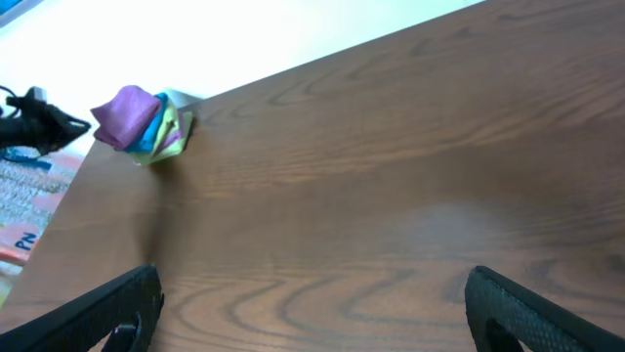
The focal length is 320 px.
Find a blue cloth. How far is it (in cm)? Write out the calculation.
Position in the image: (142, 146)
Endpoints: (137, 152), (167, 98)
Size in the image = sqrt((167 - 137)**2 + (152 - 98)**2) = 62 px
True size ~ 15.2 cm
Distance from the camera = focal length * true size / size in the image = 320 * 15.2 / 62 = 78.5 cm
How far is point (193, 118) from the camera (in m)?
0.869
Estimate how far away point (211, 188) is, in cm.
67.8
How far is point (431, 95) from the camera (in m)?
0.561
